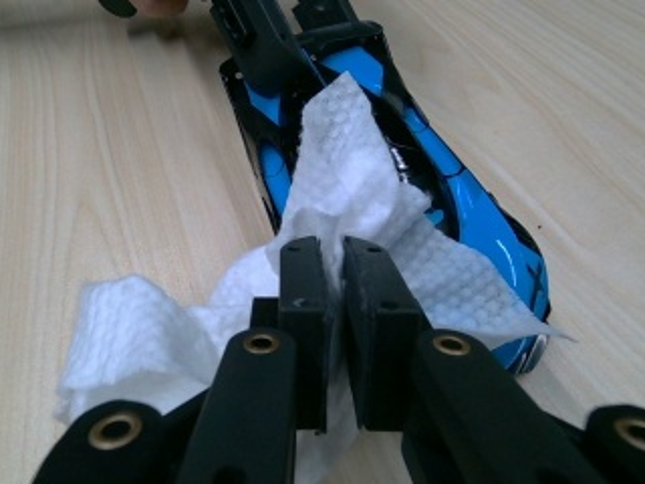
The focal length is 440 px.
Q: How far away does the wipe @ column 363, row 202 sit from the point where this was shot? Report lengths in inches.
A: That's 3.9 inches.
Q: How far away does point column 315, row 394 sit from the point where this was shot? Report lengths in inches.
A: That's 2.8 inches.
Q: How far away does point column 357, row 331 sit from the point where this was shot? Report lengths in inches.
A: That's 3.1 inches.
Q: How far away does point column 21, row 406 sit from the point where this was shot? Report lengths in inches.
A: That's 4.9 inches.
